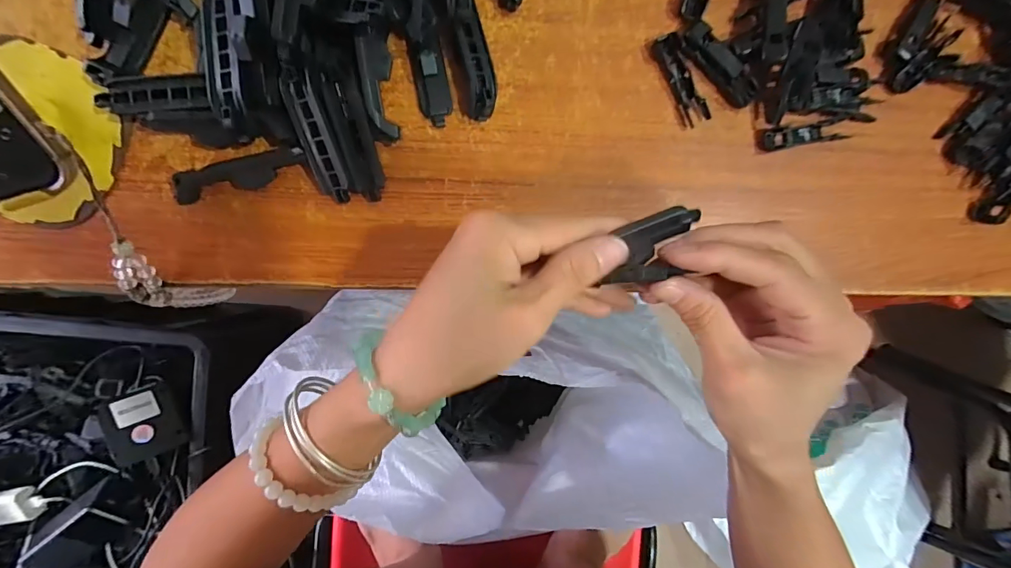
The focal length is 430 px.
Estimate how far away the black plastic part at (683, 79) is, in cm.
26.1
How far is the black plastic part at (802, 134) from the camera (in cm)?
26.9
